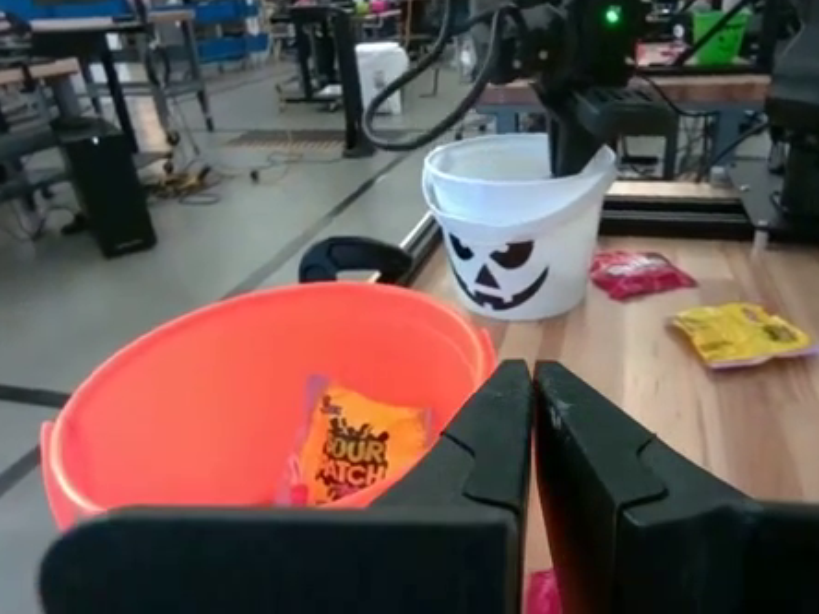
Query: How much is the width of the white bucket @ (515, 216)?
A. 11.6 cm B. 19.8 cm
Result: A.
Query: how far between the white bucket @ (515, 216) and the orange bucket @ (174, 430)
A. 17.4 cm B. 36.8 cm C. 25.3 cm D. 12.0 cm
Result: C.
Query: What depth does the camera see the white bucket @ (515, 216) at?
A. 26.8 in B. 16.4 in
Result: B.
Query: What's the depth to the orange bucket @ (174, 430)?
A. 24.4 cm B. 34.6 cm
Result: A.
